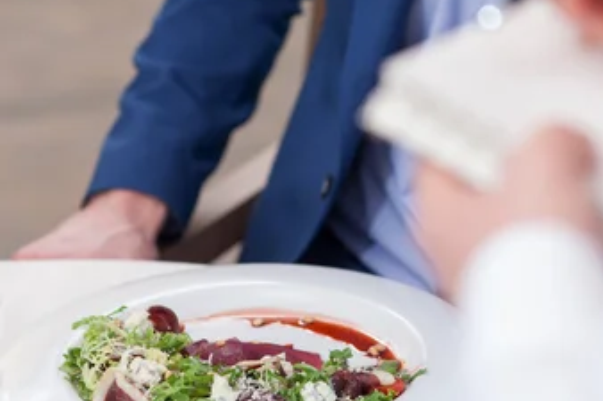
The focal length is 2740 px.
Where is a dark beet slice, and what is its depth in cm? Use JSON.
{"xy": [248, 353], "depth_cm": 190.1}
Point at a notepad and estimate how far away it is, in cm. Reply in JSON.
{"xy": [539, 91], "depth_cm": 137.4}
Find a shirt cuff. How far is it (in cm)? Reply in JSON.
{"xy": [536, 294], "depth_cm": 135.7}
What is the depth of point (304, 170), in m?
2.36
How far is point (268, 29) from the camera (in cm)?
248.8
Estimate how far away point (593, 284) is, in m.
1.35
